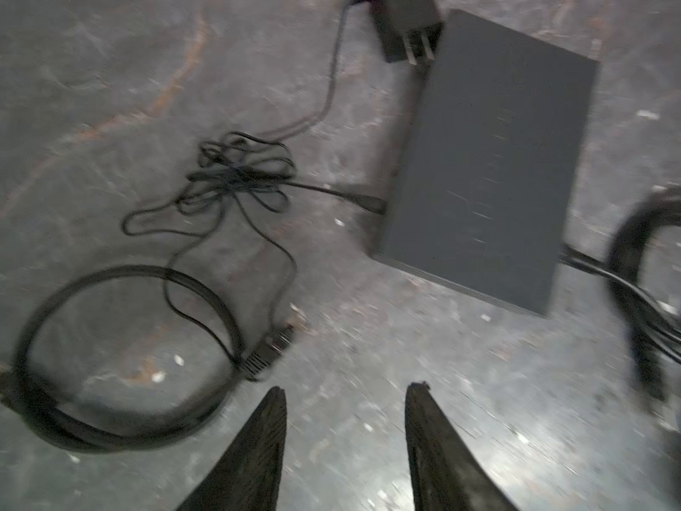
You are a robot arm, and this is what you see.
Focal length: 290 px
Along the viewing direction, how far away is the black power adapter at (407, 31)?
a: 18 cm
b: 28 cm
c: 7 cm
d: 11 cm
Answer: a
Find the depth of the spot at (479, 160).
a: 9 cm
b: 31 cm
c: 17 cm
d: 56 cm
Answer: c
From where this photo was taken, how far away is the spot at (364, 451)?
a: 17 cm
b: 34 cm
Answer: a
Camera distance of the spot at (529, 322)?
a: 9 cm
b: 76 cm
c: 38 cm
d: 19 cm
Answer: d
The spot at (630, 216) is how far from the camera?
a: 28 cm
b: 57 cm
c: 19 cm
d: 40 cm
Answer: c
